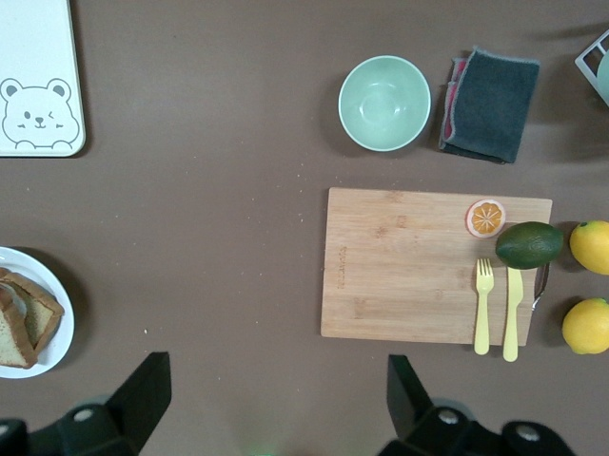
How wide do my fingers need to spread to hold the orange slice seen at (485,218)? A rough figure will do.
About 0.06 metres across.
